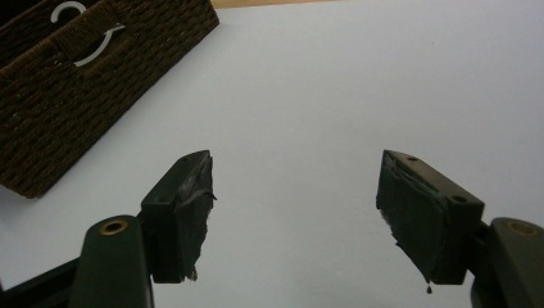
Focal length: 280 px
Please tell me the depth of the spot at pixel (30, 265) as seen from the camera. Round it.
28 cm
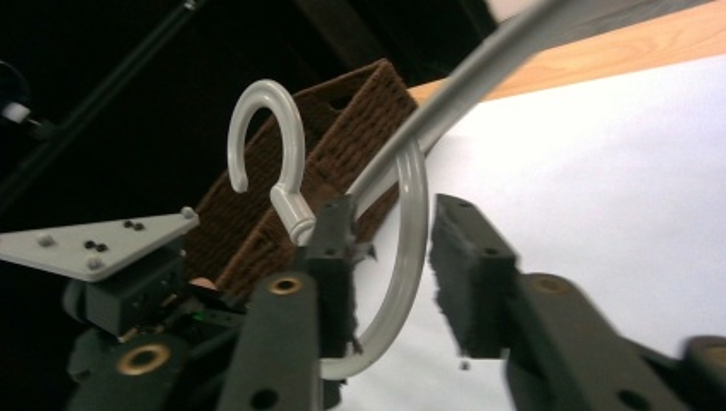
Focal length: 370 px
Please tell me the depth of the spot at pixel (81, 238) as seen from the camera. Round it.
17 cm
